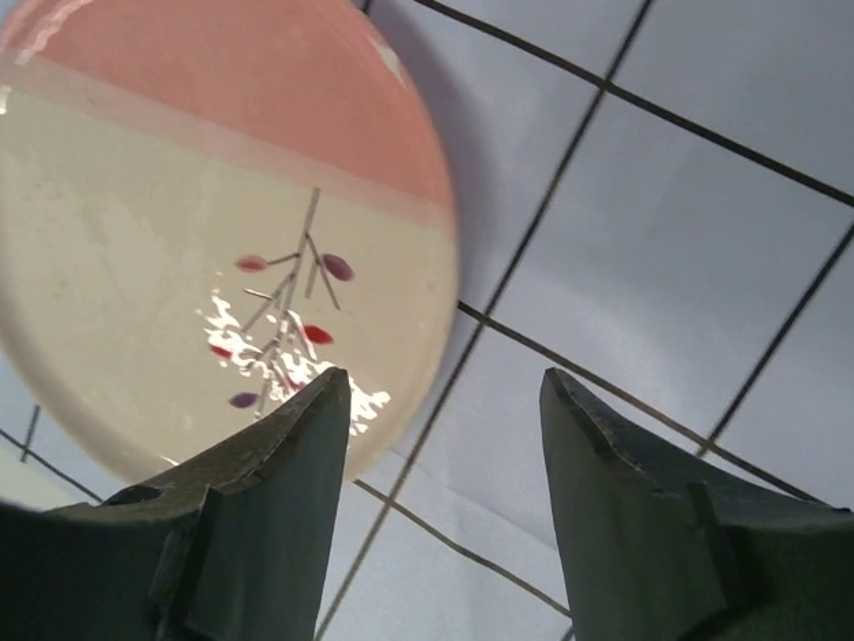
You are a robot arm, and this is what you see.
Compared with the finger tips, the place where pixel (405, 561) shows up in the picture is lower.
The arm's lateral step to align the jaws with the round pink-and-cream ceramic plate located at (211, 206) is 9 cm left.
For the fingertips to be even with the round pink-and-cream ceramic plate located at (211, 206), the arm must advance 9 cm.
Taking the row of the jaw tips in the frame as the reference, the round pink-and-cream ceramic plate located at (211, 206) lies above it.
